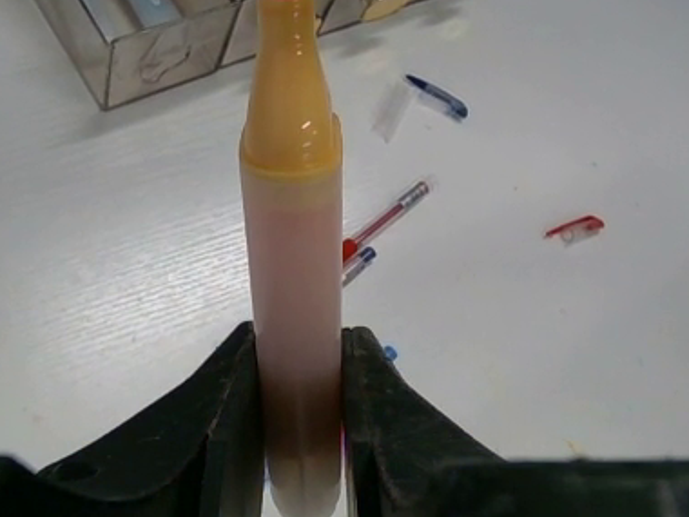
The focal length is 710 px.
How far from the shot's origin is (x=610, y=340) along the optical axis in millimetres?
477

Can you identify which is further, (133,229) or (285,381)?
(133,229)

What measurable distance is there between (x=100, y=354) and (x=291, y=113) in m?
0.29

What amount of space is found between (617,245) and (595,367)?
3.89 inches

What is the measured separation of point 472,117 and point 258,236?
16.86 inches

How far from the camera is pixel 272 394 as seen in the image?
0.10m

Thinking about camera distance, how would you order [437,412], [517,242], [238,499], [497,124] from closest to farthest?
1. [238,499]
2. [437,412]
3. [517,242]
4. [497,124]

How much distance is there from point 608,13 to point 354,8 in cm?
26.1

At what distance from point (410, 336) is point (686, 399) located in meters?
0.21

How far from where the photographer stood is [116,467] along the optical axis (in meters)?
0.07

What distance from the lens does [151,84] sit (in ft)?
1.34

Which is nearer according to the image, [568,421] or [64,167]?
[64,167]

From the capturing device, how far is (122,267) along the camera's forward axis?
0.38 metres

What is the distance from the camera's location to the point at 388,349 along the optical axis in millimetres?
412

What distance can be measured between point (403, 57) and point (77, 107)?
0.23m

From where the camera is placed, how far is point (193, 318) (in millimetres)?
379

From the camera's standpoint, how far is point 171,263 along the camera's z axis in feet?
1.27

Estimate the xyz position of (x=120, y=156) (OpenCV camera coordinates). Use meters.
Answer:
(-0.127, -0.057, 0.399)

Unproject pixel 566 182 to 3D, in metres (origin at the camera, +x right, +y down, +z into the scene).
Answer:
(0.161, -0.055, 0.517)

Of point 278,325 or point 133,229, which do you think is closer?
point 278,325

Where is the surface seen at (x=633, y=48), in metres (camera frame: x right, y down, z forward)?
(0.246, -0.179, 0.606)

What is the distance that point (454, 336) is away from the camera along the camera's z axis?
434 mm

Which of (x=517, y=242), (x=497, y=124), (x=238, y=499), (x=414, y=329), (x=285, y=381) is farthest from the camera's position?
(x=497, y=124)
